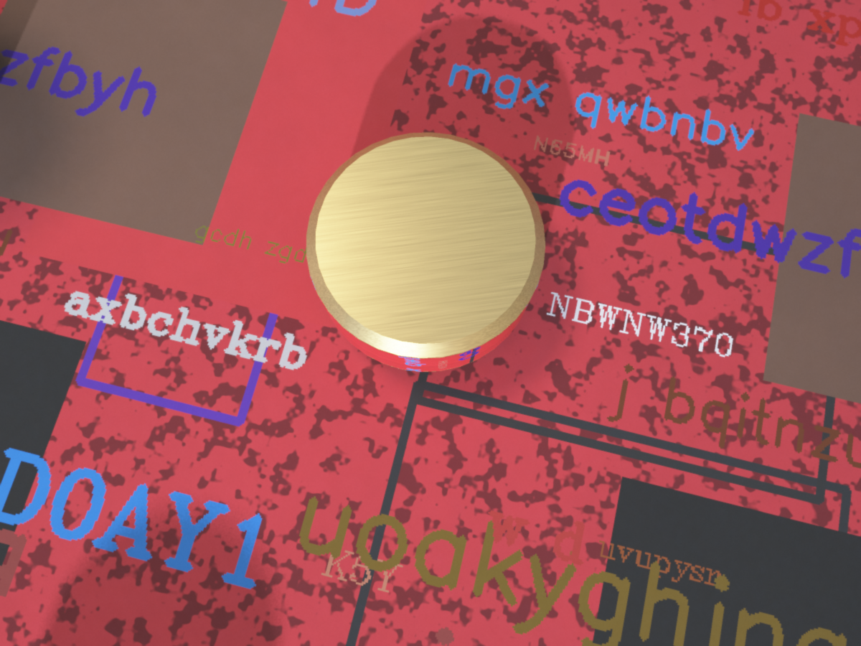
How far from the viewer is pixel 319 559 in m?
0.25

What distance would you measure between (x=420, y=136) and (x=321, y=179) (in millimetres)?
53

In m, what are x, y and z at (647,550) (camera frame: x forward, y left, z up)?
(0.254, -0.078, -0.082)

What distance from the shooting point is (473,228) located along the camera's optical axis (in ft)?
0.81

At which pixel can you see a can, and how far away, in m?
(425,250), 0.245 m

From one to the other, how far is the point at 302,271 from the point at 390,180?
56 millimetres

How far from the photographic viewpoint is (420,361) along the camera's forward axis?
9.65 inches

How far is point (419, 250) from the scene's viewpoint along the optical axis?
0.24 m

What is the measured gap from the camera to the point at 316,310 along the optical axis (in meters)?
0.28

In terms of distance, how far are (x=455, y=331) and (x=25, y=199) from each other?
0.618 ft

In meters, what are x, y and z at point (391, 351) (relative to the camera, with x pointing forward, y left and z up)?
(0.240, 0.013, -0.010)

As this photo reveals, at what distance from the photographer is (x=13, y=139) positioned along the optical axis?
0.29 m

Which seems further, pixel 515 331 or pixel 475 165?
pixel 515 331

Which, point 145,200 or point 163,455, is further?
point 145,200

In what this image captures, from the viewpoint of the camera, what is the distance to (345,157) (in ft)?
0.96

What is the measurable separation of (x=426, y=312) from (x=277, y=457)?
3.17 inches

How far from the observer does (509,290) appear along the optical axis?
0.24m

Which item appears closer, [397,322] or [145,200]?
[397,322]
